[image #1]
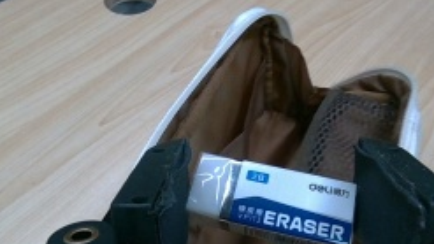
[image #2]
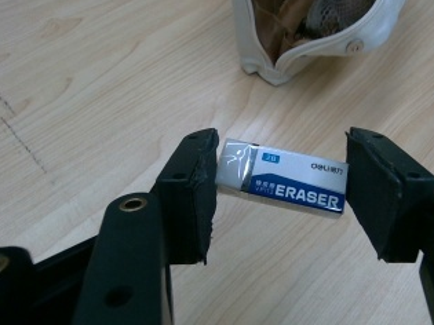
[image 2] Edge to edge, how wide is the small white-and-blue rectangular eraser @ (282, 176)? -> It measures about 1.8 centimetres.
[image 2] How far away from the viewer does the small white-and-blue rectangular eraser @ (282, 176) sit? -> Its depth is about 9.6 centimetres.
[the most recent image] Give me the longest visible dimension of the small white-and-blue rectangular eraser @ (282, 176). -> Maybe 4.2 centimetres.
